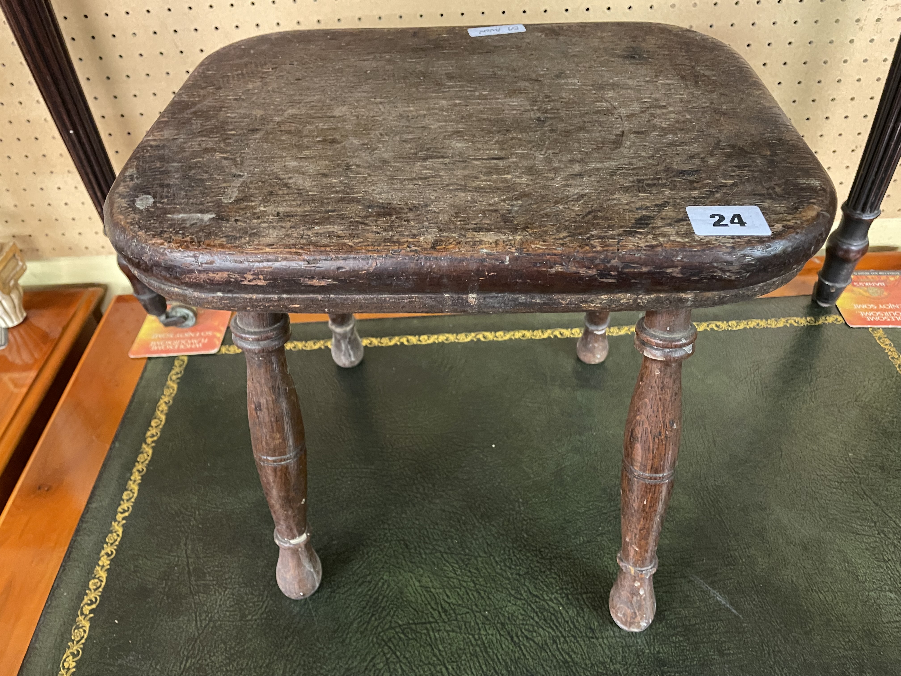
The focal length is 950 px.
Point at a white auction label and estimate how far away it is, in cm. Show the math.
Location: (728, 221)
Opposite edges: (688, 217), (769, 225)
Size in pixels = √((769 - 688)² + (225 - 217)²) = 81 px
Physical size ≈ 3.6 cm
Depth = focal length · physical size / size in pixels = 950 · 3.6 / 81 = 42.2 cm
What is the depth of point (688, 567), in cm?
59.3
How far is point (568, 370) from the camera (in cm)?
74.2
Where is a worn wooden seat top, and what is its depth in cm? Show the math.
Location: (468, 175)
Opposite edges: (117, 180), (820, 170)
Size in pixels = √((820 - 117)² + (180 - 170)²) = 703 px
Physical size ≈ 33.4 cm
Depth = focal length · physical size / size in pixels = 950 · 33.4 / 703 = 45.1 cm
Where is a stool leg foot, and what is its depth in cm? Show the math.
Location: (651, 461)
Opposite edges: (629, 629), (667, 313)
Size in pixels = √((667 - 629)² + (629 - 313)²) = 318 px
Physical size ≈ 16.7 cm
Depth = focal length · physical size / size in pixels = 950 · 16.7 / 318 = 49.9 cm
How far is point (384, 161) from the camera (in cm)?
46.5
